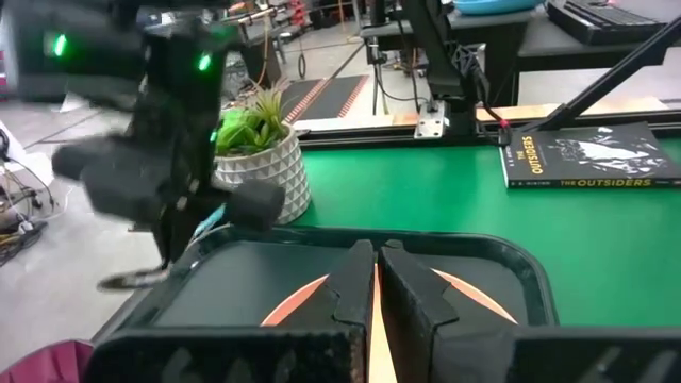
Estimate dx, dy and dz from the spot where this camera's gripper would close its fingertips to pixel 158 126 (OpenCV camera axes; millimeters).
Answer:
(-146, -70, 141)

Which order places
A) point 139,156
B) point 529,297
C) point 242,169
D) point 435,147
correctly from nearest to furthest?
point 139,156, point 529,297, point 242,169, point 435,147

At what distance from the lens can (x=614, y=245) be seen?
407 millimetres

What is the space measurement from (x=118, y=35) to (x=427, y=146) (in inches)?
23.11

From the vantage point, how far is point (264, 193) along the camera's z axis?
0.316m

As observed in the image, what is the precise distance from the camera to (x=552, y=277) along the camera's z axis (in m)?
0.386

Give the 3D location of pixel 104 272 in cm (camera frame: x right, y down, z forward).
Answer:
(-160.8, 52.0, 230.0)

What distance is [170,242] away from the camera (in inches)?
11.57

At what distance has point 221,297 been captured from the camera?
0.444 meters

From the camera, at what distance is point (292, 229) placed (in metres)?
0.509

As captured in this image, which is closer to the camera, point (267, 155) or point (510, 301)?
point (510, 301)

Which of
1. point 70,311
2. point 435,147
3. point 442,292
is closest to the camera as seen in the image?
point 442,292

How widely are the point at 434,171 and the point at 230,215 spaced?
1.395ft

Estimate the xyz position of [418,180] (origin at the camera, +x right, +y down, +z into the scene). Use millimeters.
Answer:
(133, -27, 609)

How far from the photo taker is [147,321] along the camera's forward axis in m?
0.422

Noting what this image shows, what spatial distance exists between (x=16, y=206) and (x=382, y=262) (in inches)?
163.22

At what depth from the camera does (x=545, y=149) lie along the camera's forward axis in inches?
23.08

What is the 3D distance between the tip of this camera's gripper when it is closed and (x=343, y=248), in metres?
0.380

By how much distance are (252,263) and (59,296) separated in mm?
2463

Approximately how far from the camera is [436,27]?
47.6 cm

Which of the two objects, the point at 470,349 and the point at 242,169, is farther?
the point at 242,169

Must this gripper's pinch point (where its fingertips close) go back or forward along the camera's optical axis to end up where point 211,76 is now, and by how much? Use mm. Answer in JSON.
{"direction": "forward", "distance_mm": 146}

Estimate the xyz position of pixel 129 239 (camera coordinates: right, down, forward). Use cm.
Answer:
(-162.4, 33.5, 259.4)

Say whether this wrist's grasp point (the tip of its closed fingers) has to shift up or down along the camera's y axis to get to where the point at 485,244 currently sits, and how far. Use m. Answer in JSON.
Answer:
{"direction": "down", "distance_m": 0.040}

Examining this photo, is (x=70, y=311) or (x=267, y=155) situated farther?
(x=70, y=311)

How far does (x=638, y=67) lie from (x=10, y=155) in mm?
4512

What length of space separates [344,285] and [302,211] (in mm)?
514
